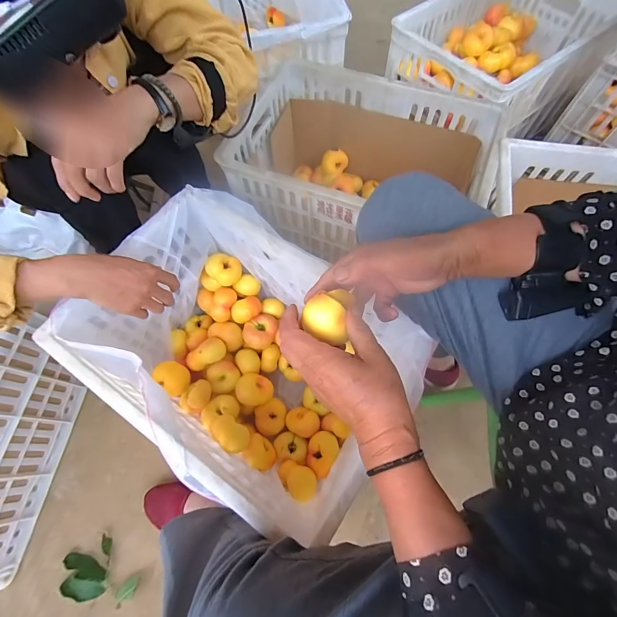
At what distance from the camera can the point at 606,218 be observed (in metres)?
0.27

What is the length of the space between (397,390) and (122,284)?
0.36m

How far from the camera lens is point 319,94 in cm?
89.1

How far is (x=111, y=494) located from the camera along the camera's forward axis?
0.67 meters

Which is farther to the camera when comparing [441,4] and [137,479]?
[441,4]

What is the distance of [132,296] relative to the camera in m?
0.42

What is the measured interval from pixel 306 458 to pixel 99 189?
1.790 feet

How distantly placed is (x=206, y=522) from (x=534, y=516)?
1.327 feet

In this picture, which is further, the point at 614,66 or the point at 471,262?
the point at 614,66

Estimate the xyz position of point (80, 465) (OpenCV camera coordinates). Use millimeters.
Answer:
(-495, 342, 690)

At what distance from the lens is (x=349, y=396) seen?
0.850 feet

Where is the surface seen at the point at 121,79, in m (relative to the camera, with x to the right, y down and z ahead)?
(-0.262, -0.321, 0.446)

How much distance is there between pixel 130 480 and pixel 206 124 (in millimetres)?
710

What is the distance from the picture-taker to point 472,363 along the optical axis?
0.40m

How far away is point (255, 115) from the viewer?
67.6cm

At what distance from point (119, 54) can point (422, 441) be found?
83.1cm

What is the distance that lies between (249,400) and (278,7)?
3.916ft

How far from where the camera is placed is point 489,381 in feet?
1.27

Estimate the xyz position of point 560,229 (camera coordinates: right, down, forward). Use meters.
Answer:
(0.223, -0.070, 0.281)

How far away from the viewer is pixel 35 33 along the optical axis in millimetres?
186

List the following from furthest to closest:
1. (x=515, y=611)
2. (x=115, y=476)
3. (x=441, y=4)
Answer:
(x=441, y=4) → (x=115, y=476) → (x=515, y=611)

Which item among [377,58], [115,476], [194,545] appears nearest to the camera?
[194,545]

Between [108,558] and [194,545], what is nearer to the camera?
[194,545]
